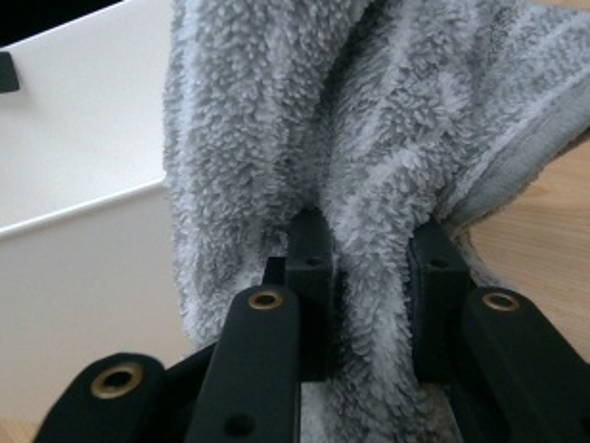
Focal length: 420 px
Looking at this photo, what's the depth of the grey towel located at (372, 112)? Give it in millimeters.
86 mm

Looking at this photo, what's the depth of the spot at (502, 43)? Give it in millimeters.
90 mm

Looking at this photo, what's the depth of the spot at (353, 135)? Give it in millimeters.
89 mm

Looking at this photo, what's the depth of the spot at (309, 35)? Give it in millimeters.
81 mm

